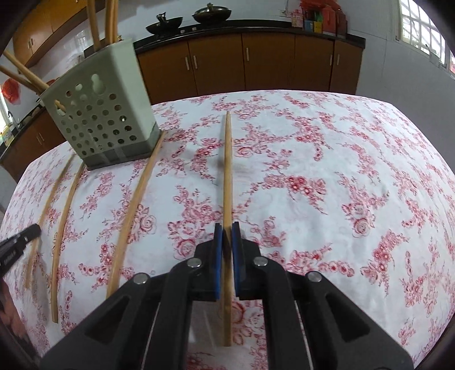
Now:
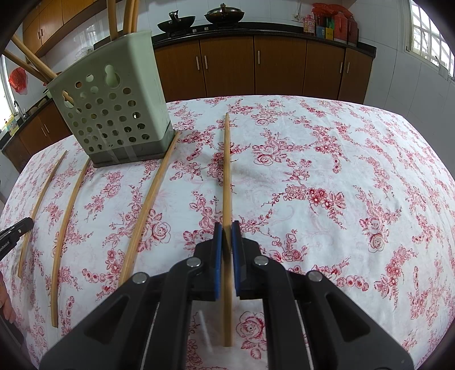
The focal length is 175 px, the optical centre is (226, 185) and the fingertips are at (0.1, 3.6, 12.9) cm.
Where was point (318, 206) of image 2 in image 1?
[298, 193]
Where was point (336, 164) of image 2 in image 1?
[317, 152]
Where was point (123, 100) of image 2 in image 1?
[110, 105]
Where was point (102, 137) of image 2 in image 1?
[94, 141]
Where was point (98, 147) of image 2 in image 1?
[90, 151]
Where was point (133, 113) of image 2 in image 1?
[120, 117]
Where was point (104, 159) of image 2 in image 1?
[97, 161]
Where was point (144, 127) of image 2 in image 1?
[131, 129]
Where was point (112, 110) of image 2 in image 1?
[101, 115]
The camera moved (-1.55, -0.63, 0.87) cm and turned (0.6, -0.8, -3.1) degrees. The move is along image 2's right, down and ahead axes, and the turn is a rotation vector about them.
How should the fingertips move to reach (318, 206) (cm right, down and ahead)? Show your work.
In image 1: (298, 193)
Lens distortion: too large to triangulate
Depth ≈ 13.9 cm
Right of the camera ≈ 8.2 cm
Down from the camera ≈ 1.8 cm
From the fingertips = (right, down, depth) - fingertips = (8.2, 1.8, 13.9) - (0.1, 3.6, 12.9) = (8.1, -1.8, 1.0) cm
Between the fingers? no
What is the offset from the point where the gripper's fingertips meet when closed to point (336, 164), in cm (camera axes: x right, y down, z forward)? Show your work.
In image 1: (317, 152)
Lens distortion: too large to triangulate
Depth ≈ 17.1 cm
Right of the camera ≈ 12.5 cm
Down from the camera ≈ -2.4 cm
From the fingertips = (right, down, depth) - fingertips = (12.5, -2.4, 17.1) - (0.1, 3.6, 12.9) = (12.4, -6.0, 4.2) cm
Between the fingers? no
